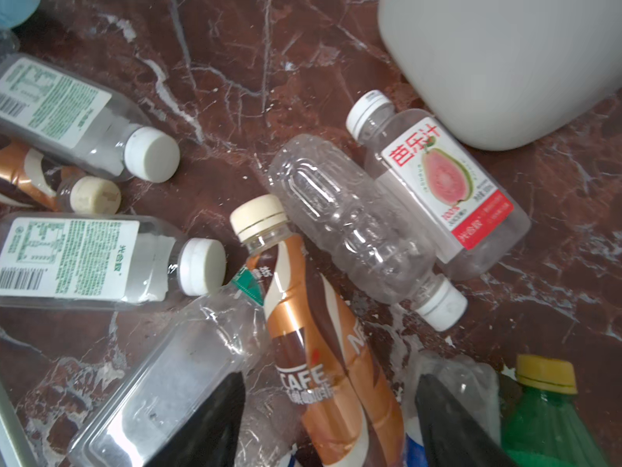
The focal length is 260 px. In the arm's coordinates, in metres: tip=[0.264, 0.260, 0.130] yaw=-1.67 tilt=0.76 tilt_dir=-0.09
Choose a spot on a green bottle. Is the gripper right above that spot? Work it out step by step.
Green bottle: pixel (549, 417)
Spot straight below the gripper: (324, 363)
Error right in the picture ≈ 0.139 m
Error up in the picture ≈ -0.033 m
Picture right, in the arm's axes = (cos(yaw), sin(yaw)) = (cos(-1.67), sin(-1.67)) = (-0.099, -0.995)
Picture up, in the arm's axes = (-sin(yaw), cos(yaw)) = (0.995, -0.099)
Move = error right · picture right + error up · picture up = 0.139 · (-0.099, -0.995) + (-0.033) · (0.995, -0.099) = (-0.047, -0.135) m
New position = tip + move = (0.264, 0.260) + (-0.047, -0.135) = (0.217, 0.125) m
Length of the move = √((-0.047)² + (-0.135)²) = 0.143 m
Lined up (within 0.02 m)? 0.143 ≥ 0.02, so no
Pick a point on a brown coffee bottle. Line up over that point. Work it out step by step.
Brown coffee bottle: pixel (318, 343)
Spot straight below the gripper: (324, 363)
Error right in the picture ≈ -0.004 m
Error up in the picture ≈ 0.010 m
Picture right, in the arm's axes = (cos(yaw), sin(yaw)) = (cos(-1.67), sin(-1.67)) = (-0.099, -0.995)
Picture up, in the arm's axes = (-sin(yaw), cos(yaw)) = (0.995, -0.099)
Move = error right · picture right + error up · picture up = -0.004 · (-0.099, -0.995) + 0.010 · (0.995, -0.099) = (0.010, 0.003) m
New position = tip + move = (0.264, 0.260) + (0.010, 0.003) = (0.274, 0.263) m
Length of the move = √(0.010² + 0.003²) = 0.010 m
Lined up before moving (within 0.02 m)? 0.010 < 0.02, so yes
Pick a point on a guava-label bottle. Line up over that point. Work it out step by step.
Guava-label bottle: pixel (440, 181)
Spot straight below the gripper: (324, 363)
Error right in the picture ≈ 0.084 m
Error up in the picture ≈ 0.111 m
Picture right, in the arm's axes = (cos(yaw), sin(yaw)) = (cos(-1.67), sin(-1.67)) = (-0.099, -0.995)
Picture up, in the arm's axes = (-sin(yaw), cos(yaw)) = (0.995, -0.099)
Move = error right · picture right + error up · picture up = 0.084 · (-0.099, -0.995) + 0.111 · (0.995, -0.099) = (0.102, -0.095) m
New position = tip + move = (0.264, 0.260) + (0.102, -0.095) = (0.366, 0.165) m
Length of the move = √(0.102² + (-0.095)²) = 0.139 m
Lined up before moving (within 0.02 m)? 0.139 ≥ 0.02, so no
